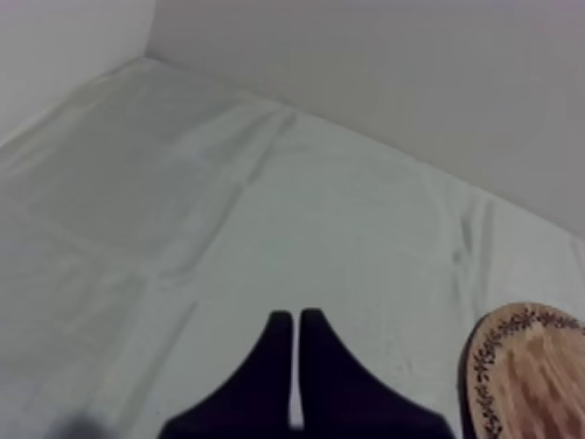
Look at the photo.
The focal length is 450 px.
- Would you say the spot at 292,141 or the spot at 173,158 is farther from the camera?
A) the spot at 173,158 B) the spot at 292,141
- B) the spot at 292,141
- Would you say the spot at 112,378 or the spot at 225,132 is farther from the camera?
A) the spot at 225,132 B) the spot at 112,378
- A) the spot at 225,132
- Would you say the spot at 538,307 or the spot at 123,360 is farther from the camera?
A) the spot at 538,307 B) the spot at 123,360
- A) the spot at 538,307
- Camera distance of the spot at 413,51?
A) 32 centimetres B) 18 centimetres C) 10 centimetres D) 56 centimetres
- D) 56 centimetres
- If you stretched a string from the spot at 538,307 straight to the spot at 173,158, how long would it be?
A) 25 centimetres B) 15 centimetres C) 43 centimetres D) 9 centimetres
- C) 43 centimetres
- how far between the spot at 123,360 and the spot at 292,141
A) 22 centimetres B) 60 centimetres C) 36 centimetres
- C) 36 centimetres
